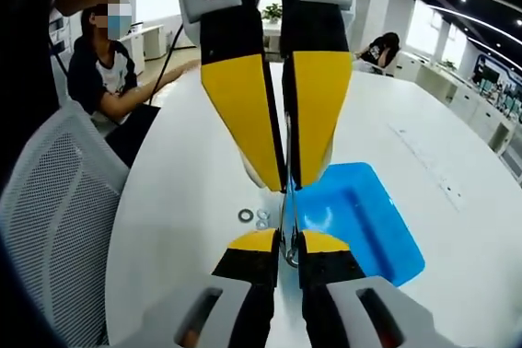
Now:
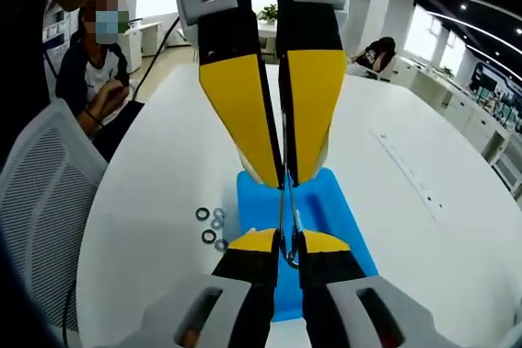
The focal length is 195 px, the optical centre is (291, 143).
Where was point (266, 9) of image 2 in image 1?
[268, 8]
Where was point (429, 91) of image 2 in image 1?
[433, 85]
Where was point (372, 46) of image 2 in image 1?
[376, 42]
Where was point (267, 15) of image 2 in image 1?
[269, 14]
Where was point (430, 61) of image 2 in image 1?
[433, 55]
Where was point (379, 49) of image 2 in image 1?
[383, 44]
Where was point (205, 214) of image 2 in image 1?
[249, 215]
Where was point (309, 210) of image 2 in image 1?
[347, 204]
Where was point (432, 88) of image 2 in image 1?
[436, 82]
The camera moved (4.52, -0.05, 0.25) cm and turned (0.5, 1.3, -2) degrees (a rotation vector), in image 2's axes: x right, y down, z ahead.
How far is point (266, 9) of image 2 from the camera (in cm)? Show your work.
Same point in image 1: (268, 8)
Lens distortion: too large to triangulate
Depth by eye ≈ 260.2 cm
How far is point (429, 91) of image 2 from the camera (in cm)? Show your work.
Same point in image 1: (433, 85)
Lens distortion: too large to triangulate
Depth by eye ≈ 246.8 cm
